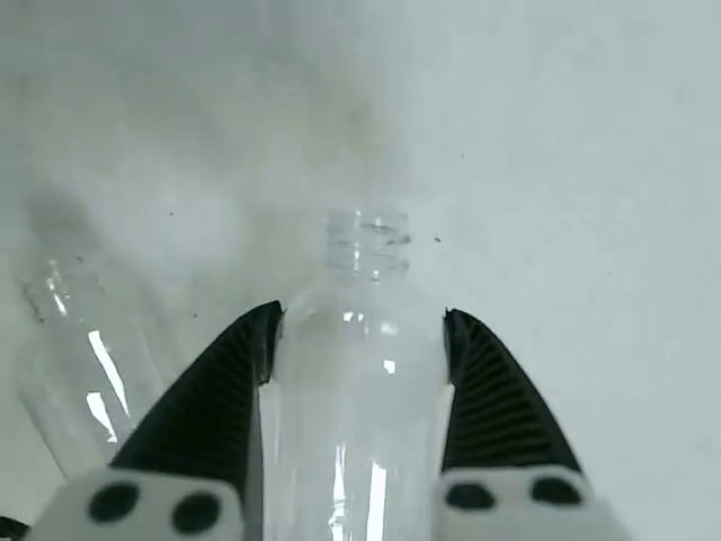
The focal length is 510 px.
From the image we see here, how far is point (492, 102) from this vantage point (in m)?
0.15

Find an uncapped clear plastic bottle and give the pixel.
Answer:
[363, 384]

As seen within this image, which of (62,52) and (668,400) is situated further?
(668,400)

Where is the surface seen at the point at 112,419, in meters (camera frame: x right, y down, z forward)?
(-0.099, 0.057, 0.194)

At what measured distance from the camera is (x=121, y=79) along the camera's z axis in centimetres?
14.8

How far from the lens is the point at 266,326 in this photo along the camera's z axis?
0.415 feet

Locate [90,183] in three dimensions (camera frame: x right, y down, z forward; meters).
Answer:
(-0.088, -0.027, 0.159)

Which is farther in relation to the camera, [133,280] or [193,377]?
[133,280]

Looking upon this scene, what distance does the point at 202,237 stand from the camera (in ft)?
0.55

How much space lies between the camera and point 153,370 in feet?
0.61

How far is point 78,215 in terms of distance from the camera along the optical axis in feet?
0.54

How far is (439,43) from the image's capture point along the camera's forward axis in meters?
0.15

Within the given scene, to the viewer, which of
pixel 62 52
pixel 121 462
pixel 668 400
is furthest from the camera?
pixel 668 400

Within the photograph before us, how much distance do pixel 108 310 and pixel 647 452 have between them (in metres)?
0.21

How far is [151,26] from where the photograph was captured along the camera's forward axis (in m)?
0.14

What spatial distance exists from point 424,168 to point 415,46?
0.115ft

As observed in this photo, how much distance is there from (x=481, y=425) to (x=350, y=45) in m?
0.11

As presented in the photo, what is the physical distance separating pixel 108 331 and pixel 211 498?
12.8 cm
